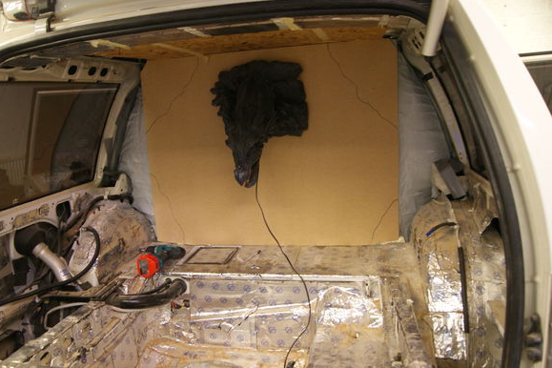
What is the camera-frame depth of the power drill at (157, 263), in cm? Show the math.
Edges: (138, 274), (182, 247)
Real size parallel to the image plane ≈ 19.5 cm
Apparent size = √((182 − 138)² + (274 − 247)²) = 52 px
Focal length ≈ 460 px
Depth = focal length × real size / apparent size = 460 × 19.5 / 52 = 172.5 cm
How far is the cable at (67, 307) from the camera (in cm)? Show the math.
Edges: (44, 329), (88, 302)
Real size parallel to the image plane ≈ 15.4 cm
Apparent size = √((88 − 44)² + (329 − 302)²) = 52 px
Depth = focal length × real size / apparent size = 460 × 15.4 / 52 = 136.2 cm
